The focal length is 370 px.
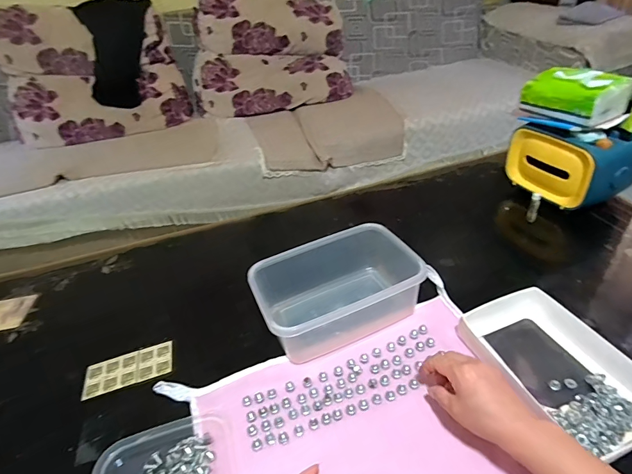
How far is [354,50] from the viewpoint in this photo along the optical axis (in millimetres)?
1922

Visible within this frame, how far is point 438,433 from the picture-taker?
436mm

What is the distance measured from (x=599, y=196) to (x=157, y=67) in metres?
1.609

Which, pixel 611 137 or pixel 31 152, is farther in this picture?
pixel 31 152

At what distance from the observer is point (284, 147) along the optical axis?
4.456 ft

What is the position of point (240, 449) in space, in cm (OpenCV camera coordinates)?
(-9.2, 25.8, 44.9)

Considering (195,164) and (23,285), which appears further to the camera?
(195,164)

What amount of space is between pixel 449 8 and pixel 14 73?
2049 millimetres

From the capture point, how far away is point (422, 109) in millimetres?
1443

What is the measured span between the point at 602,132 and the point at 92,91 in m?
1.662

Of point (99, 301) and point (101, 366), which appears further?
point (99, 301)

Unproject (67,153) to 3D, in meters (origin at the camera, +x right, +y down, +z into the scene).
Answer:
(-0.941, -0.317, 1.404)

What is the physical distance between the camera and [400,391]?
18.82 inches

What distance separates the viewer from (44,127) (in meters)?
1.446

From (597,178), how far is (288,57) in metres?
1.395

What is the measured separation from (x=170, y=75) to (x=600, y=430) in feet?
5.808

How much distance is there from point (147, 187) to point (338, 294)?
34.39 inches

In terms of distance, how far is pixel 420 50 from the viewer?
199.3 cm

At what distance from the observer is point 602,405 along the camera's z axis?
0.432 m

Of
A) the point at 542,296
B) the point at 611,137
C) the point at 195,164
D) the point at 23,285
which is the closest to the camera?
the point at 542,296

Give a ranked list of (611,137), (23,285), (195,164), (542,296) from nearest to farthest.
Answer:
(542,296) < (611,137) < (23,285) < (195,164)

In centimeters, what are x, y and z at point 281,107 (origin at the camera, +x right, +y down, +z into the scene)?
(-15.2, -56.4, 161.1)

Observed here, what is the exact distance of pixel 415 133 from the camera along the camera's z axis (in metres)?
1.403
